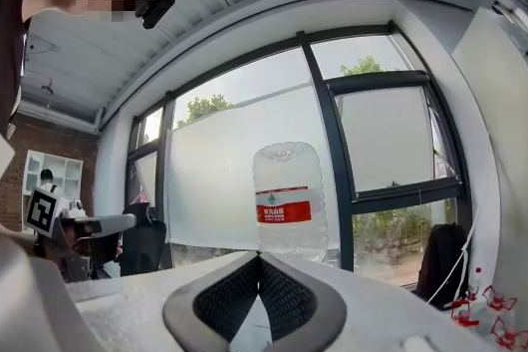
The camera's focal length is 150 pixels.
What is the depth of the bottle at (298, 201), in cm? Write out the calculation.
Real span ≈ 20.5 cm
Opposite edges: (256, 205), (323, 199)
Span in pixels = √((323 − 256)² + (205 − 199)²) = 67 px
Distance = focal length × real span ÷ span in pixels = 150 × 20.5 ÷ 67 = 45.9 cm
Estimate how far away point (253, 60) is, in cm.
123.7
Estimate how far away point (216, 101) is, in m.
1.340
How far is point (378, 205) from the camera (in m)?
0.740
